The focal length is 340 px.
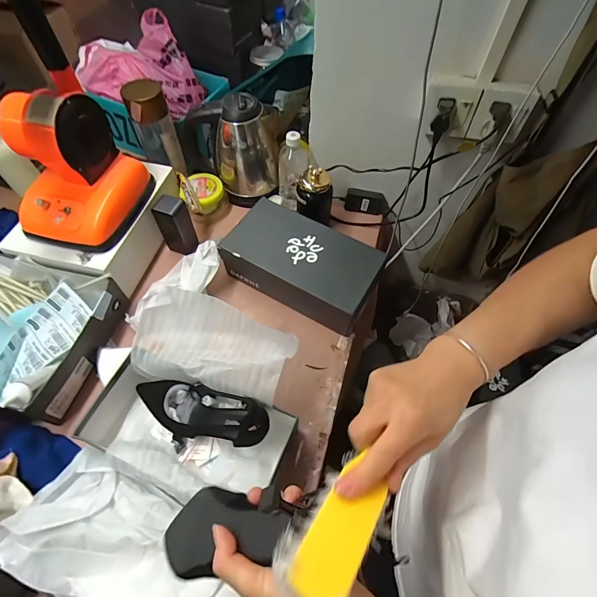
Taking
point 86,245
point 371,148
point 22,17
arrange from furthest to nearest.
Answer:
1. point 371,148
2. point 86,245
3. point 22,17

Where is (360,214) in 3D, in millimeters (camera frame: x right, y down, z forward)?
(149, -202, 833)

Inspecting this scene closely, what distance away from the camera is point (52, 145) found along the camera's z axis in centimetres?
55.2

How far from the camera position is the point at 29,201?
0.624m

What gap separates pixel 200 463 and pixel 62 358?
31.9 centimetres

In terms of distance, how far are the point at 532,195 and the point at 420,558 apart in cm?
63.5

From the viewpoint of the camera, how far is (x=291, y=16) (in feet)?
2.978

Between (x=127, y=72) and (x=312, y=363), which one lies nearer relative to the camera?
(x=312, y=363)

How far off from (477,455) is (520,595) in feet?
0.416

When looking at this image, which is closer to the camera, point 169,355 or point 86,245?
point 169,355

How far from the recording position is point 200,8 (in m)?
0.789

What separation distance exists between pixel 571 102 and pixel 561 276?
0.419m

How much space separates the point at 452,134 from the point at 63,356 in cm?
81.6

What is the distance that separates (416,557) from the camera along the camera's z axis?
349 millimetres

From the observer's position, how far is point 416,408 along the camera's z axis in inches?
10.86

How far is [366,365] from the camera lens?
1.043m

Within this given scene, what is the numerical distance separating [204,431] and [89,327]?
299 millimetres

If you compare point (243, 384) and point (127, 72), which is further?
point (127, 72)

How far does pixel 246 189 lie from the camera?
0.837 meters

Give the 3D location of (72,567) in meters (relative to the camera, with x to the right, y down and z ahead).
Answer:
(-0.302, 0.358, 0.459)

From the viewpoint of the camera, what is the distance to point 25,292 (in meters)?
0.657

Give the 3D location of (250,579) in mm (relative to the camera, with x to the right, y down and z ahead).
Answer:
(-38, 220, 269)

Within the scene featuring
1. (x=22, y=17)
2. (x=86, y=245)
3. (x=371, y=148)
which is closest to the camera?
(x=22, y=17)
